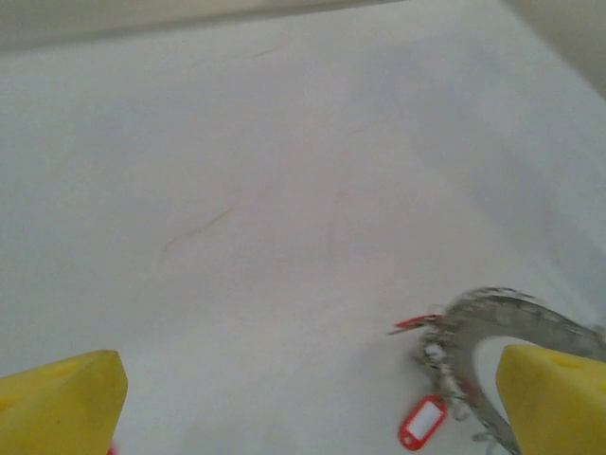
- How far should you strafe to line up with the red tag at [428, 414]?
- right: 10.5 cm
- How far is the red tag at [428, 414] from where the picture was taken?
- approx. 31.8 cm
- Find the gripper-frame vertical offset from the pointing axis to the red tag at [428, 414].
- down: 21.1 cm
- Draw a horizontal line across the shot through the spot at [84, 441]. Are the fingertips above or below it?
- above
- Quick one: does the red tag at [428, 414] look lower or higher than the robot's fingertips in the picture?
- lower
